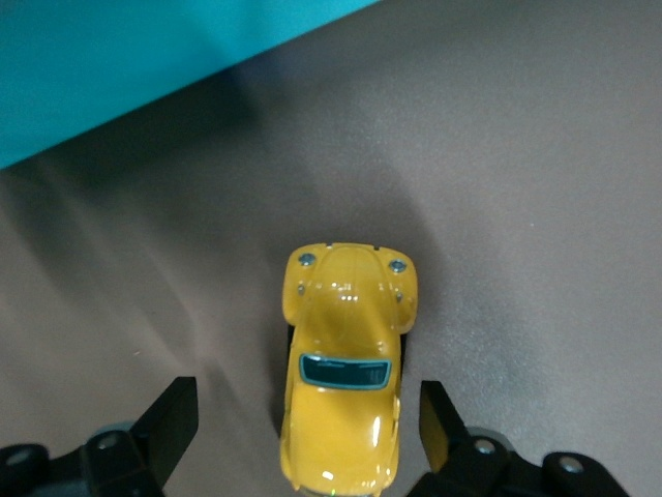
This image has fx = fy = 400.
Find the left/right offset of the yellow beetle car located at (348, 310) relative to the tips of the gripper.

1.5 cm right

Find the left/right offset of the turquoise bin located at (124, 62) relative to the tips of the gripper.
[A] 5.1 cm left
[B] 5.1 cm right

[A]

